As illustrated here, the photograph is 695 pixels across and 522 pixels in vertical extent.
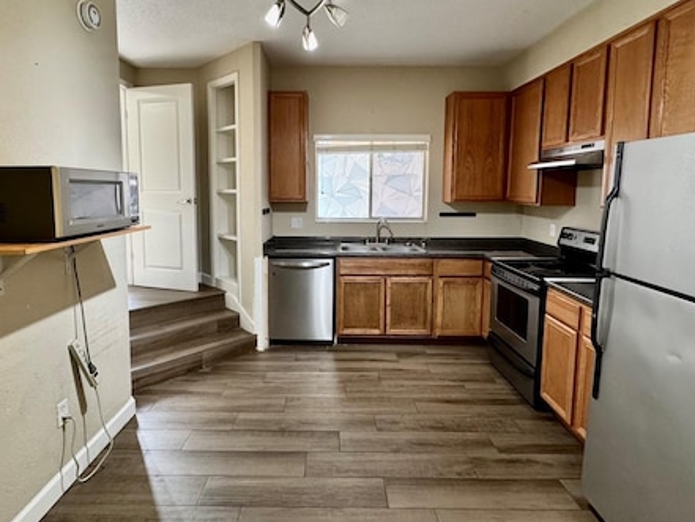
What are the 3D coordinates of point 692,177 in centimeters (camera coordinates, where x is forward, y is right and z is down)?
(141, 115, -29)

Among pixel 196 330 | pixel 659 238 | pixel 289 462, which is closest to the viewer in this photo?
pixel 659 238

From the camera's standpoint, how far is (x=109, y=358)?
2365 mm

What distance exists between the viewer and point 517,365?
3.08 meters

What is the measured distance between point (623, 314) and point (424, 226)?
2.65 m

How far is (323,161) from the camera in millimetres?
4201

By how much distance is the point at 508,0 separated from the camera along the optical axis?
261 centimetres

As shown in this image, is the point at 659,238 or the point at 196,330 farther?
the point at 196,330

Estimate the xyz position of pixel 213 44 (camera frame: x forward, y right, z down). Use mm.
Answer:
(3323, -1171, -1880)

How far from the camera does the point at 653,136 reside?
2.14m

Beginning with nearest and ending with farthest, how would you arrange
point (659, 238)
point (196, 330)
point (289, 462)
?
point (659, 238) < point (289, 462) < point (196, 330)

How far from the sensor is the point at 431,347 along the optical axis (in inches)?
154

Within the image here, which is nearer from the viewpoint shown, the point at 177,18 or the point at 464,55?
the point at 177,18

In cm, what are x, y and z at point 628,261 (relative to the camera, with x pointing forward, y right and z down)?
(172, 113, -1)

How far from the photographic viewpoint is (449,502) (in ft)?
6.71

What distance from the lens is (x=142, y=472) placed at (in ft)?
7.10

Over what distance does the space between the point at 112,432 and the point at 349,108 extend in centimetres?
338

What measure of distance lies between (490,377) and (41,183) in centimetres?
317

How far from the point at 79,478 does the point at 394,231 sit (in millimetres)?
3219

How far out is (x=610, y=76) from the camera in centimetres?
246

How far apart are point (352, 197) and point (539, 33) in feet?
7.11

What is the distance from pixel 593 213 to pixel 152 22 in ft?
11.6
